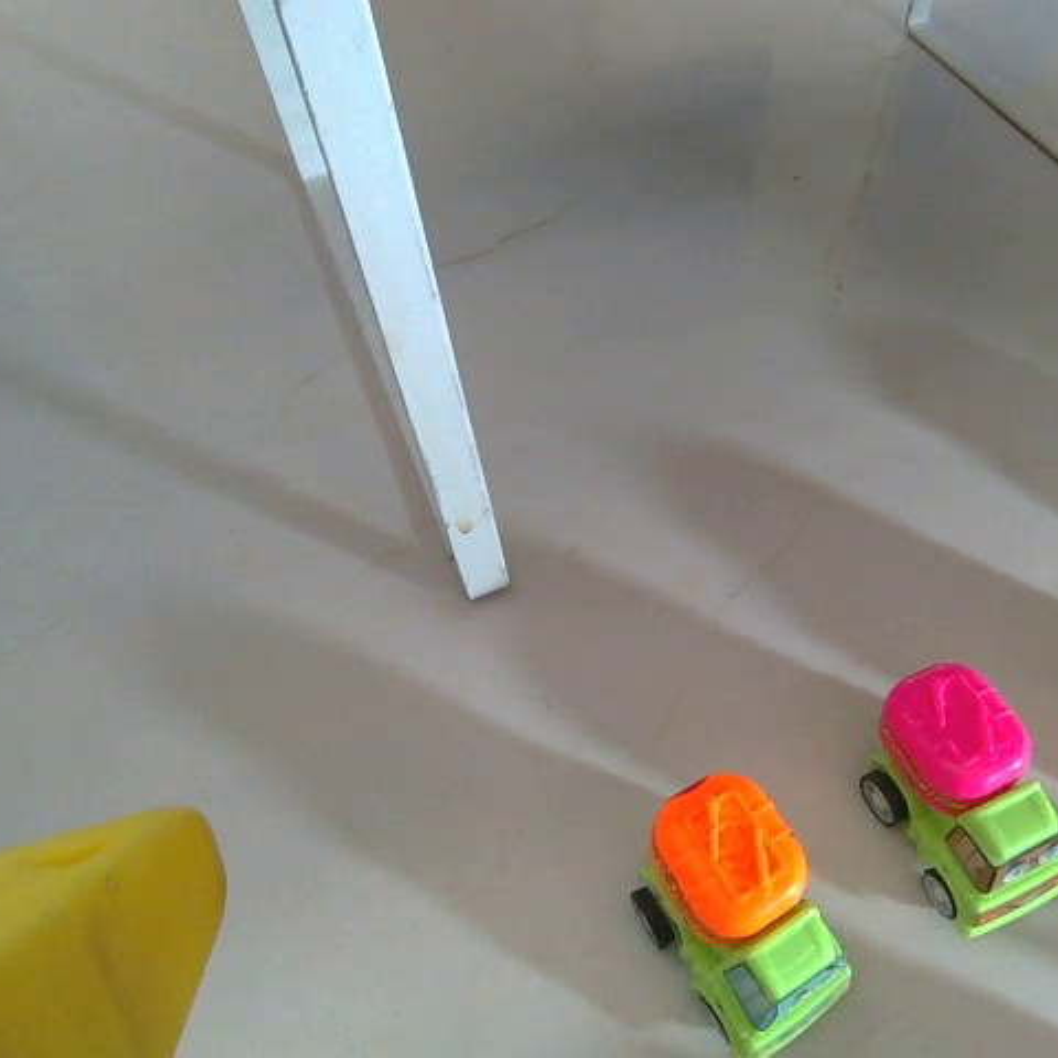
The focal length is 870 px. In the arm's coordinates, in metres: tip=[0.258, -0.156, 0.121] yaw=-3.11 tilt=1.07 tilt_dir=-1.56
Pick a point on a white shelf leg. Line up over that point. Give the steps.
White shelf leg: at (391, 309)
Going straight down, the gripper lands at: (630, 995)
Error right in the image ≈ -0.044 m
Error up in the image ≈ 0.094 m
Image right, in the arm's axes = (cos(yaw), sin(yaw)) = (cos(-3.11), sin(-3.11)) = (-1.000, -0.032)
Image up, in the arm's axes = (-sin(yaw), cos(yaw)) = (0.032, -1.000)
Move = error right * image right + error up * image up = -0.044 * (-1.000, -0.032) + 0.094 * (0.032, -1.000) = (0.047, -0.093) m
Goal = tip + move = (0.258, -0.156) + (0.047, -0.093) = (0.305, -0.249) m
Length of the move = sqrt(0.047^2 + (-0.093)^2) = 0.104 m
Lined up before moving (within 0.02 m)? 0.104 >= 0.02, so no
